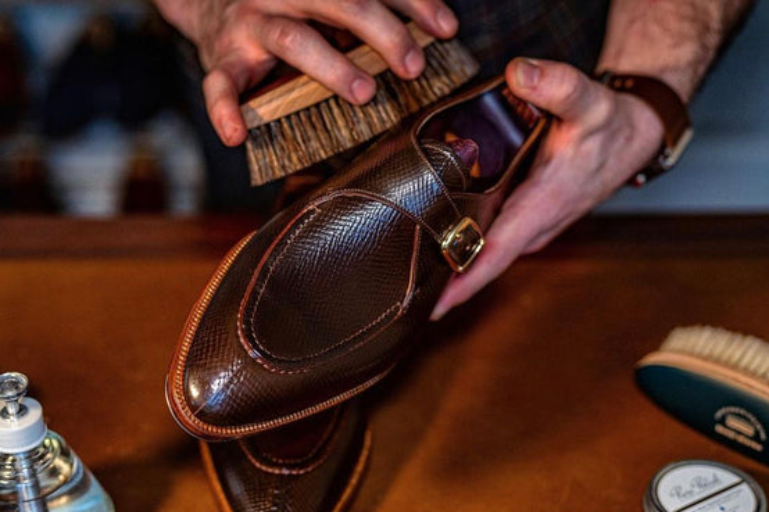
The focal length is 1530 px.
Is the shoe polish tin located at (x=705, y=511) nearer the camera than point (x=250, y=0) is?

yes

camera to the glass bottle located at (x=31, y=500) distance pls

82.3 centimeters

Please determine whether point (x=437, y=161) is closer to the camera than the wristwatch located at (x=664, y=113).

yes

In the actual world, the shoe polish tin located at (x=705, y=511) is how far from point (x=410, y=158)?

26.1 centimeters

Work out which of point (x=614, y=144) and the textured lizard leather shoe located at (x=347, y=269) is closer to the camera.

the textured lizard leather shoe located at (x=347, y=269)

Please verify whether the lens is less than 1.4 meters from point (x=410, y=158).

yes

